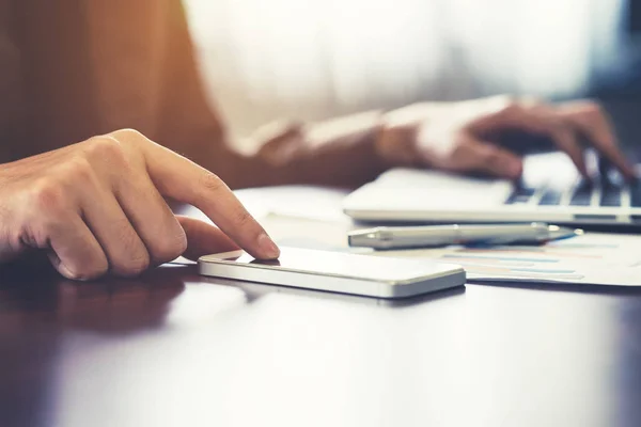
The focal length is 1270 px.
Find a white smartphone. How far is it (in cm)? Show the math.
Position in the image: (337, 271)
Edge pixels: (198, 263), (465, 280)
Span in pixels = sqrt((465 - 198)**2 + (280 - 263)**2) = 268 px
Real span ~ 13.0 cm
Depth = focal length * real span / span in pixels = 1270 * 13.0 / 268 = 61.6 cm
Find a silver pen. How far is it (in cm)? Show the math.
Position in the image: (458, 235)
Edge pixels: (347, 237), (582, 231)
Span in pixels = sqrt((582 - 347)**2 + (237 - 231)**2) = 235 px
Real span ~ 13.4 cm
Depth = focal length * real span / span in pixels = 1270 * 13.4 / 235 = 72.4 cm
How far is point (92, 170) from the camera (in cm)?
63.9
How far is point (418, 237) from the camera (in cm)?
71.7
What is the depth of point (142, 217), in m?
0.65
